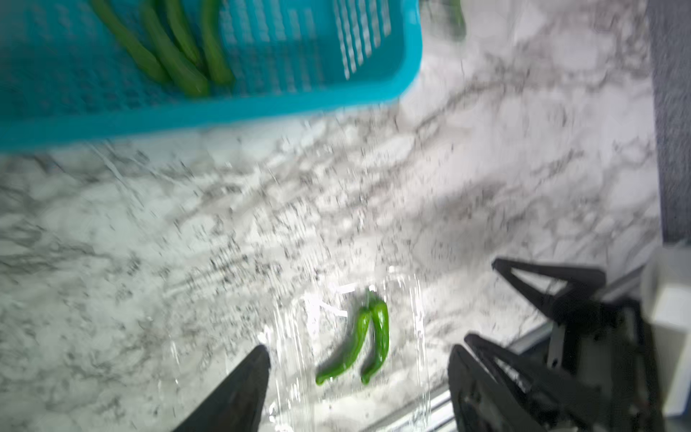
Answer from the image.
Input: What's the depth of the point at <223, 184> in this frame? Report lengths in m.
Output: Around 0.230 m.
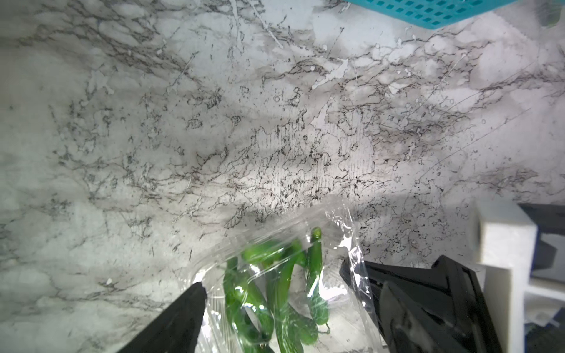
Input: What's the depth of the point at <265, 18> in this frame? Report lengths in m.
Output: Around 0.185 m.
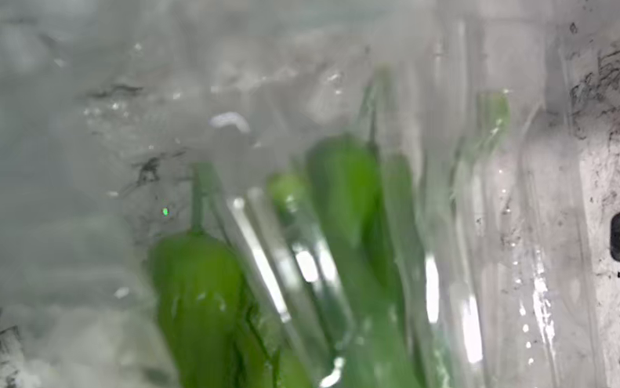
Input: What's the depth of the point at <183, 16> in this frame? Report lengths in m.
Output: Around 0.154 m.
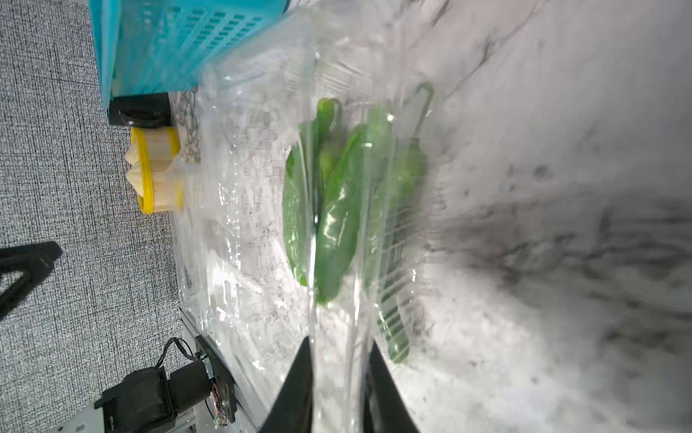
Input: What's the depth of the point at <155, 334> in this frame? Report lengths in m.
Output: Around 0.668 m.
